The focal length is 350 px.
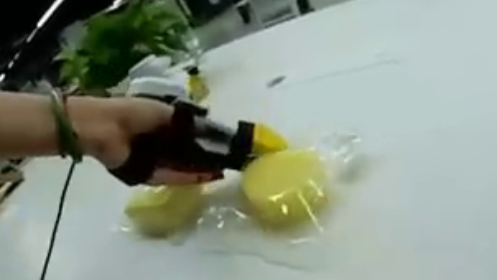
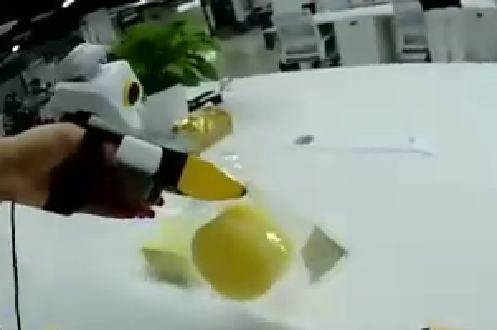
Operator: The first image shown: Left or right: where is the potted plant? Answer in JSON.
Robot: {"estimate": "left"}
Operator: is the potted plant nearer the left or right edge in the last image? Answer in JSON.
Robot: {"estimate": "left"}
